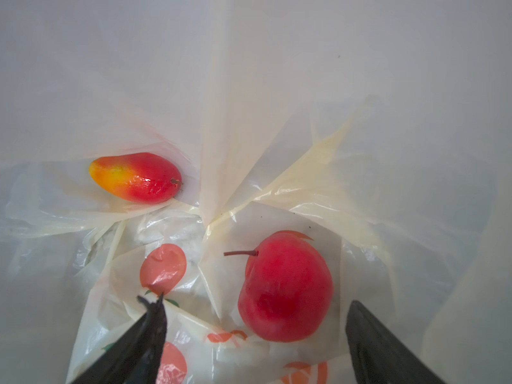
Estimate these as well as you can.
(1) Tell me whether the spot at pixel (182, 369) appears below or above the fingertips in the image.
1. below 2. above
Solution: 1
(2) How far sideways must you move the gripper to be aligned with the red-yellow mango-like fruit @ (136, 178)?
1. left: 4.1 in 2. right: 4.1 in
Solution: 1
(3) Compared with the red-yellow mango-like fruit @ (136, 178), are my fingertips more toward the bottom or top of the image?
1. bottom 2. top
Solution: 1
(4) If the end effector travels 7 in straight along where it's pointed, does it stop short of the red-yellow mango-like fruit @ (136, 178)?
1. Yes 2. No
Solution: 2
